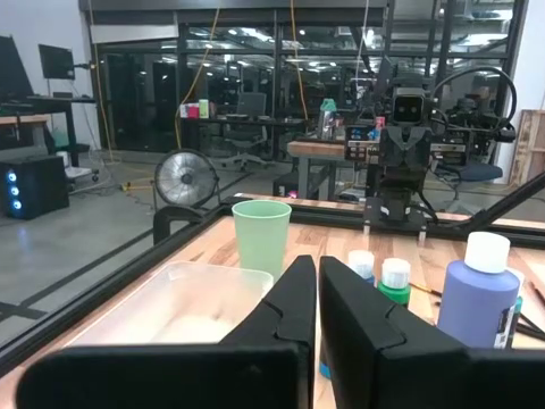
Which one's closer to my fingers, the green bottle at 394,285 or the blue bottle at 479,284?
Measured against the green bottle at 394,285 and the blue bottle at 479,284, the gripper tips sit closer to the blue bottle.

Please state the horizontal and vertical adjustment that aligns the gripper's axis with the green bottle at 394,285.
To center the green bottle at 394,285 on the tool axis, the gripper moves 90 mm right and 140 mm down.

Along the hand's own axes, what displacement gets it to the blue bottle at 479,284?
The TCP reaches the blue bottle at 479,284 after a tool-frame translation of 121 mm right, 83 mm down and 127 mm forward.

